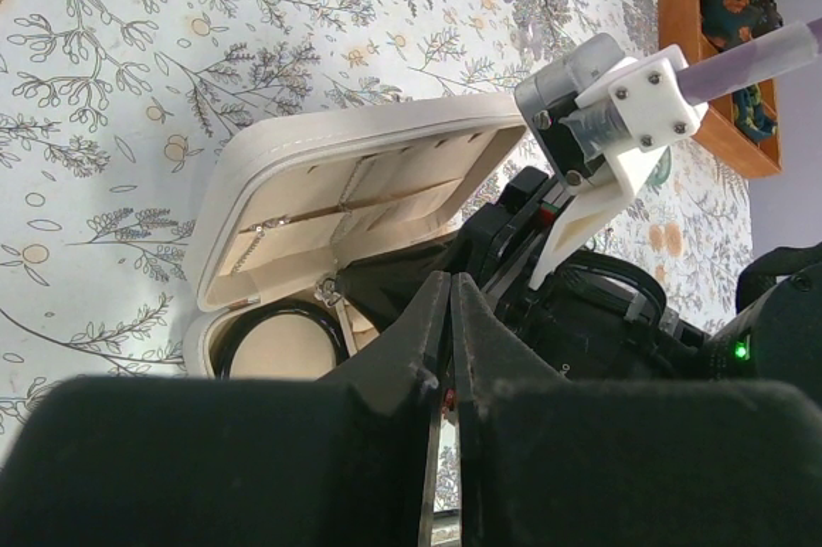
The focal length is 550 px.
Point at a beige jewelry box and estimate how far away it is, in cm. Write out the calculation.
Pixel: (313, 192)
Endpoints: (188, 277), (485, 93)
Apparent span = √((485 - 188)² + (277 - 93)²) = 349 px
Physical span ≈ 15.2 cm
Depth = focal length × physical span / apparent span = 550 × 15.2 / 349 = 24.0 cm
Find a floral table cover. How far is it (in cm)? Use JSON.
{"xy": [180, 7], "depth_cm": 27.9}
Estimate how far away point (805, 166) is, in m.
0.817
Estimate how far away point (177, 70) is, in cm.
27.4
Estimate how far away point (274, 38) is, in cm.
31.2
